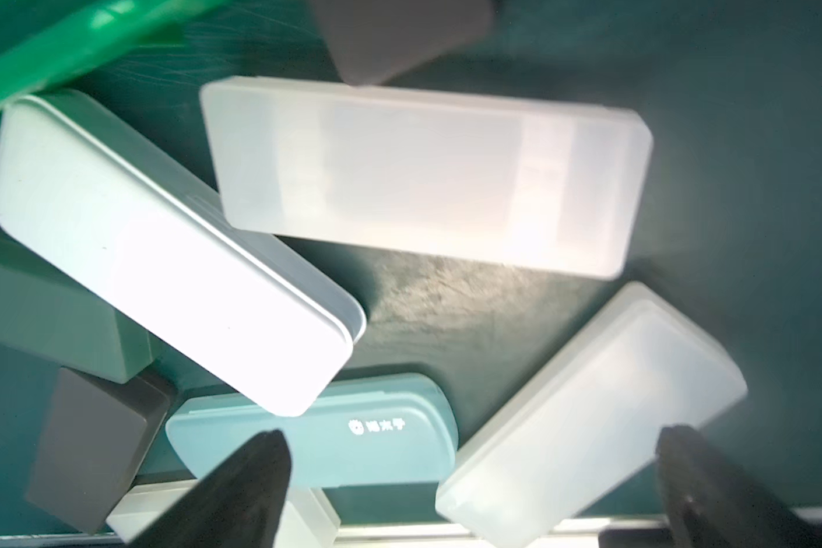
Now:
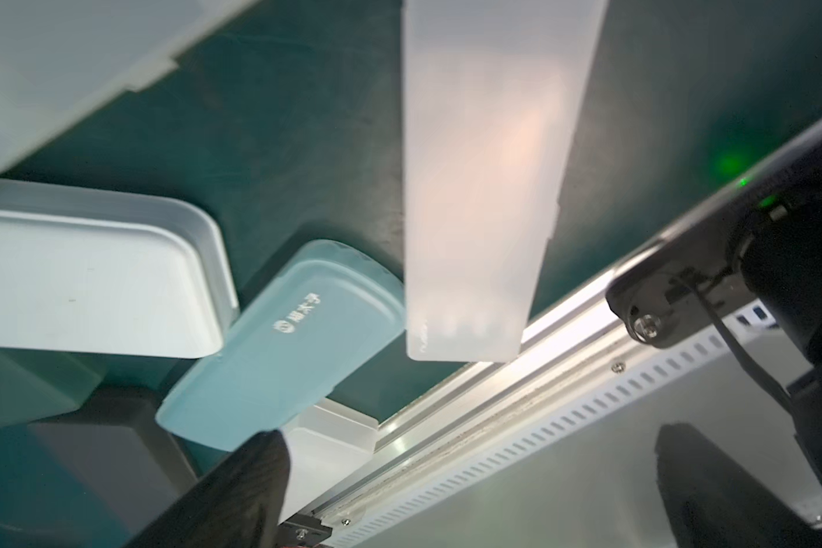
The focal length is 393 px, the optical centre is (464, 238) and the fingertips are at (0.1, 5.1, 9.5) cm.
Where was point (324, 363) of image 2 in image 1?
[354, 467]
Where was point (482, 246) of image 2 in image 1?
[545, 461]
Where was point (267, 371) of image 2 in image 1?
[308, 446]
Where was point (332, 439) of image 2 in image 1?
[301, 521]
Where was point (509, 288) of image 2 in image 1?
[544, 503]
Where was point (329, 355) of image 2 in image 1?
[365, 464]
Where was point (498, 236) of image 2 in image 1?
[560, 462]
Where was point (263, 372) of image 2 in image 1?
[303, 444]
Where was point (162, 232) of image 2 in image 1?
[341, 327]
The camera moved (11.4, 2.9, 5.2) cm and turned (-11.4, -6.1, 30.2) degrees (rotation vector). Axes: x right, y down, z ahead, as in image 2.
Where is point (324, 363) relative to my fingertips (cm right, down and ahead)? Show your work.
In image 1: (354, 467)
Lens distortion: small
With the camera's turn undone = (354, 467) rotated by (11.4, 6.1, -30.2) degrees = (501, 384)
Disparity in x = 501 - 324 = 177 px
Pixels from centre = 501 - 464 = 37 px
Depth = (focal length × move right - pixels from centre × move ahead) / disparity = (393 × 11.4 - 37 × 5.2) / 177 = (4480.2 - 192.4) / 177 = 4287.8 / 177 = 24.2 cm
Right of the camera ≈ -8.7 cm
Down from the camera ≈ 7.2 cm
Offset = (right, down, depth) - fingertips = (-8.7, 7.2, 24.2) - (0.1, 5.1, 9.5) = (-8.8, 2.1, 14.7) cm
Between the fingers? no
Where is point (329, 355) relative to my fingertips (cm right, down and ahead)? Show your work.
In image 1: (365, 464)
Lens distortion: small
With the camera's turn undone = (365, 464) rotated by (11.4, 6.1, -30.2) degrees = (509, 378)
Disparity in x = 509 - 329 = 180 px
Pixels from centre = 509 - 464 = 45 px
Depth = (focal length × move right - pixels from centre × move ahead) / disparity = (393 × 11.4 - 45 × 5.2) / 180 = (4480.2 - 234) / 180 = 4246.2 / 180 = 23.6 cm
Right of the camera ≈ -8.2 cm
Down from the camera ≈ 6.5 cm
Offset = (right, down, depth) - fingertips = (-8.2, 6.5, 23.6) - (0.1, 5.1, 9.5) = (-8.3, 1.4, 14.1) cm
Between the fingers? no
